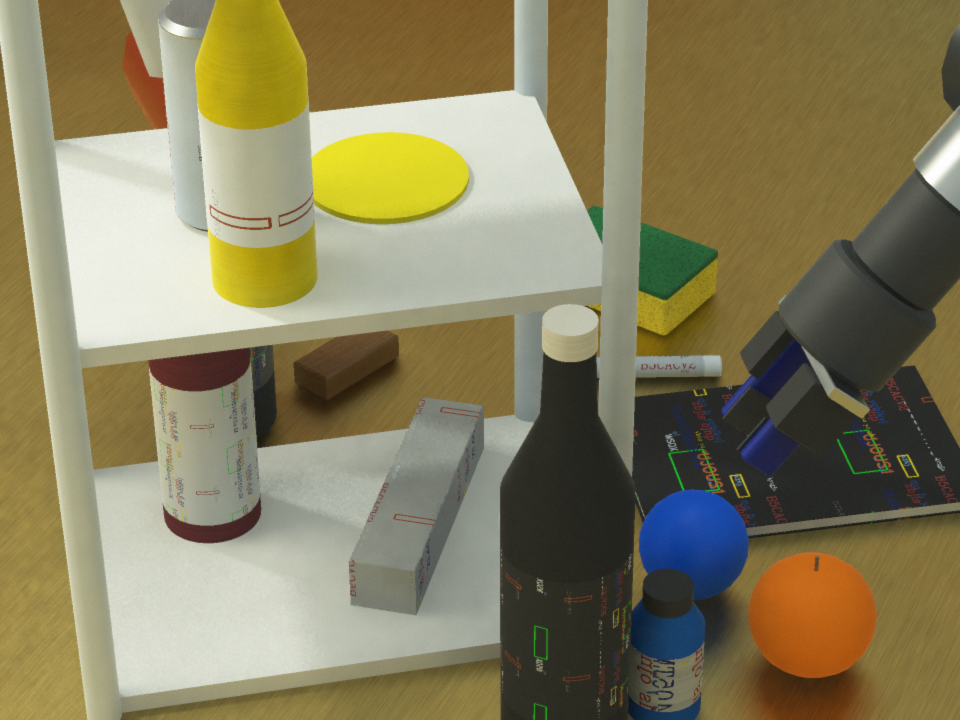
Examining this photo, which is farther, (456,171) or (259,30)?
(456,171)

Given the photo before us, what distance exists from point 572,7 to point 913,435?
0.685 m

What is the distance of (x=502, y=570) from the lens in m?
1.475

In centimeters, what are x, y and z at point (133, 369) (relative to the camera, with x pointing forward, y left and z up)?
(187.2, 24.9, -0.7)

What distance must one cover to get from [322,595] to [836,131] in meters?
0.714

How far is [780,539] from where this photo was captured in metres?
1.709

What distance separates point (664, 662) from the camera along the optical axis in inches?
60.30

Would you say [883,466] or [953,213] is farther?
[883,466]

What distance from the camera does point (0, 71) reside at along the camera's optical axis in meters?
2.233

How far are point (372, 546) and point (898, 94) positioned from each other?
77.8cm

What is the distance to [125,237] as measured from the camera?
151.6 centimetres

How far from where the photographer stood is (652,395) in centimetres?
182.4

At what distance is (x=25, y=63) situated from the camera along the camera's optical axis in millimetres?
1307

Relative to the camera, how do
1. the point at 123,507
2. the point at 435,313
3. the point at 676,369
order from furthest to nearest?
1. the point at 676,369
2. the point at 123,507
3. the point at 435,313

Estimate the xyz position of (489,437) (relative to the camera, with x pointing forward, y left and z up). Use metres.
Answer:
(1.782, -0.007, -0.053)

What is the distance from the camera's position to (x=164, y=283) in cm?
147.6

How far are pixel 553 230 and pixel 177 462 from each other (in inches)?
12.11
